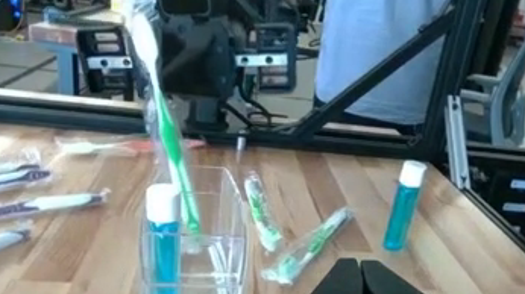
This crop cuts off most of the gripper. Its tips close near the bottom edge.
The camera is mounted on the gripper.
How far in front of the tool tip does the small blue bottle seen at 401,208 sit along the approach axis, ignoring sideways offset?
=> about 40.4 centimetres
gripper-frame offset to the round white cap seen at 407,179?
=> 9.1 centimetres to the right, 9.9 centimetres down, 40.7 centimetres forward
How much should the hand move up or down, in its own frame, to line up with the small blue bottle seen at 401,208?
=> 13.1 centimetres down
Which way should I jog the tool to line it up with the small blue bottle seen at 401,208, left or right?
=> right
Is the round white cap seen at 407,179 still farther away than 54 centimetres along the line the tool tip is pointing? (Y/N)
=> N
